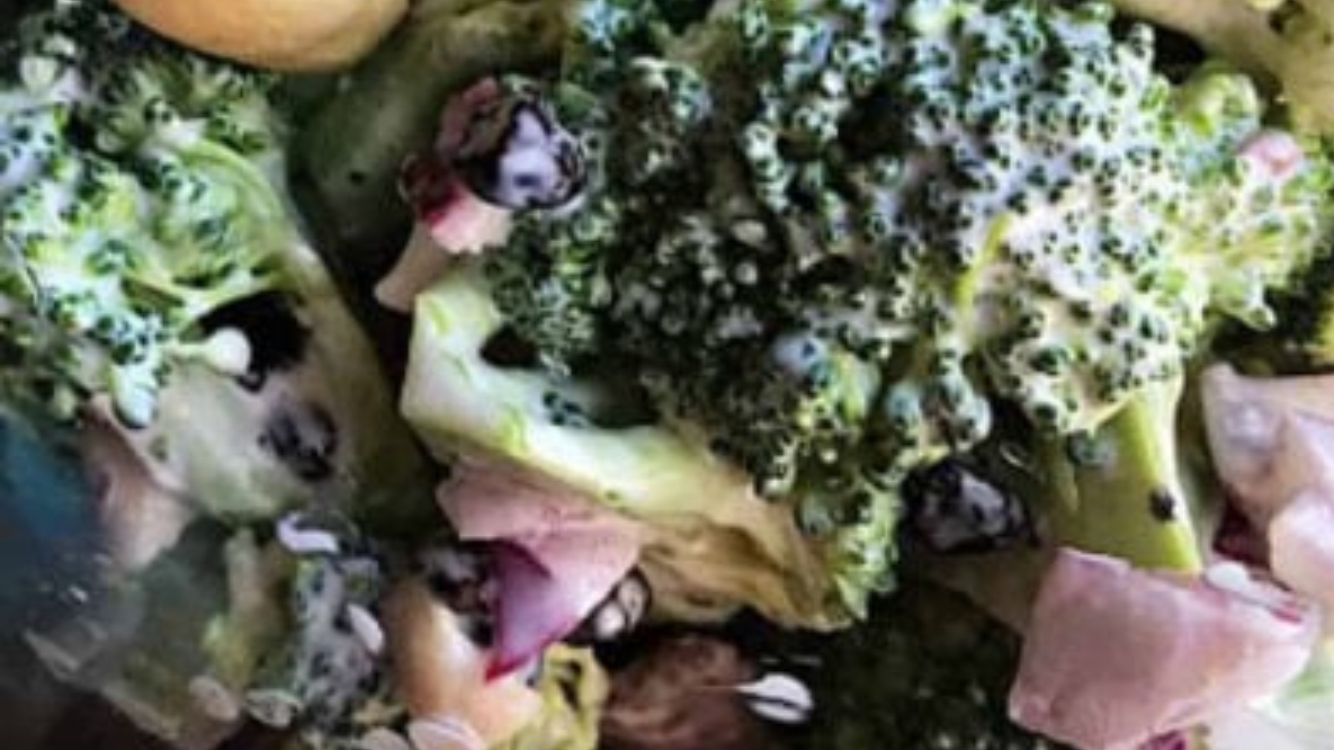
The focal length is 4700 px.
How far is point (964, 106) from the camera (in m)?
0.358
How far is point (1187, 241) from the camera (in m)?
0.365
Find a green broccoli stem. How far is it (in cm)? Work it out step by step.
Position in the image: (1126, 484)
Opposite edges: (1116, 559), (1149, 383)
Apparent size = sqrt((1149 - 1116)^2 + (559 - 383)^2) = 179 px
Real size: about 1.4 cm
Depth = focal length * real size / apparent size = 4700 * 1.4 / 179 = 36.8 cm
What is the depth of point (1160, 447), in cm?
37.3
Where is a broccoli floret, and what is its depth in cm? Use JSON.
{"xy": [906, 231], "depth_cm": 36.0}
